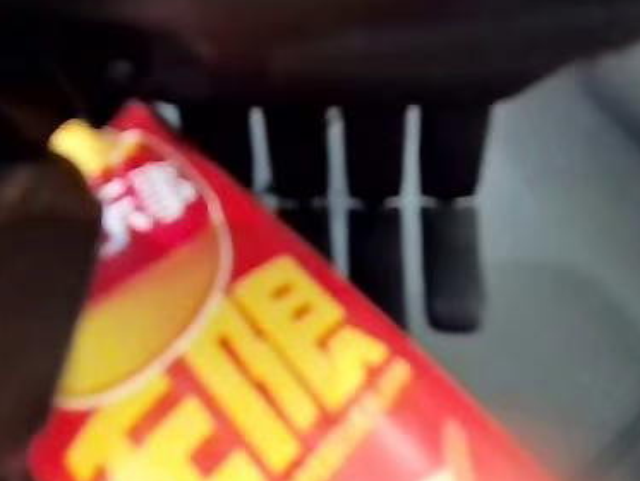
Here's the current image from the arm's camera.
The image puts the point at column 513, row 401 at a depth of 10 inches.
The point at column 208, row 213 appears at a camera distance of 4 inches.
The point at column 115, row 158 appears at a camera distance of 4 inches.
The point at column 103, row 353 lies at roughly 4 inches from the camera.
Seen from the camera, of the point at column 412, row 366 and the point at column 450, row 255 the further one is the point at column 450, row 255.
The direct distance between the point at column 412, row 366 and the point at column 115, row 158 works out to 3 inches.
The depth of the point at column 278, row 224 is 4 inches.
